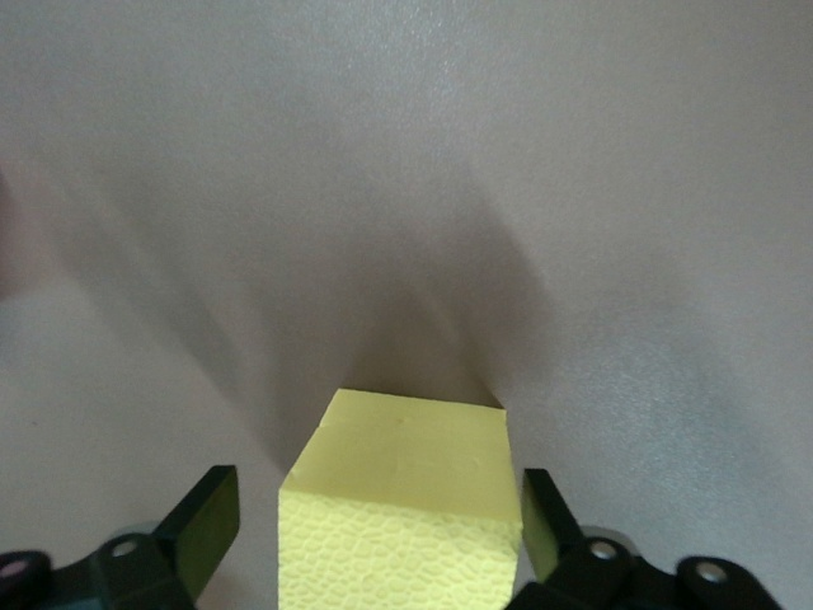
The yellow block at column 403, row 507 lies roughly 5 cm from the fingertips.
